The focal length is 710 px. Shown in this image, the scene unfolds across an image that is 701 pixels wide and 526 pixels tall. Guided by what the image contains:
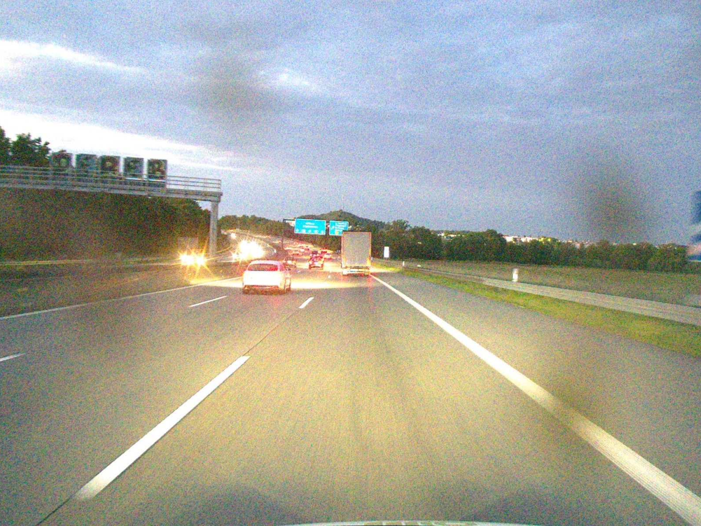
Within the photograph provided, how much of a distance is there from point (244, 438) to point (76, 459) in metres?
1.32

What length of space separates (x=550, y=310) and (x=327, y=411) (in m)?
15.2

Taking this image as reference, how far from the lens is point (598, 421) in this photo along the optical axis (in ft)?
22.0

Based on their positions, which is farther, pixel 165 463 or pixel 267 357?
pixel 267 357

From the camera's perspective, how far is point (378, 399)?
775 cm

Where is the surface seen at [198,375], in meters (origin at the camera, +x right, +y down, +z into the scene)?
(-1.96, 1.39, 9.25)

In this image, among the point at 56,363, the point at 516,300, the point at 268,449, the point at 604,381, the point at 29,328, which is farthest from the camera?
the point at 516,300

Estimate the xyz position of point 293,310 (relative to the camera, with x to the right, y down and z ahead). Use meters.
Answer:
(-1.68, 1.34, 21.09)

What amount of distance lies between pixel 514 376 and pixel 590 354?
3.03 m

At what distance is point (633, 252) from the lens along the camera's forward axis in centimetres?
1549

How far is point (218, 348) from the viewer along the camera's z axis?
12.2 metres

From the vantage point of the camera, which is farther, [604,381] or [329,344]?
[329,344]

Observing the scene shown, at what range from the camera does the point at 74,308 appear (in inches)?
846

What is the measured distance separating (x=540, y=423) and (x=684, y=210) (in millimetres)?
8887

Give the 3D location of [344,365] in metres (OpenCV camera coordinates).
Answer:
(-0.08, 1.42, 10.38)

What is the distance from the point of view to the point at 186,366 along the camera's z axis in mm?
10079

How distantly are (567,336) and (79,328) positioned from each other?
1030 cm

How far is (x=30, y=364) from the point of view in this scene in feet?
33.1

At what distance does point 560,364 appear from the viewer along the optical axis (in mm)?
10407

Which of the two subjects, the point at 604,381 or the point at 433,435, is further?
the point at 604,381

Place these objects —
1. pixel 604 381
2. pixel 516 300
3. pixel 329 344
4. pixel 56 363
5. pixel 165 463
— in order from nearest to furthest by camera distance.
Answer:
pixel 165 463 → pixel 604 381 → pixel 56 363 → pixel 329 344 → pixel 516 300

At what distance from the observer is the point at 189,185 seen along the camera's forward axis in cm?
5768

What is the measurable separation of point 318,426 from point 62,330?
403 inches
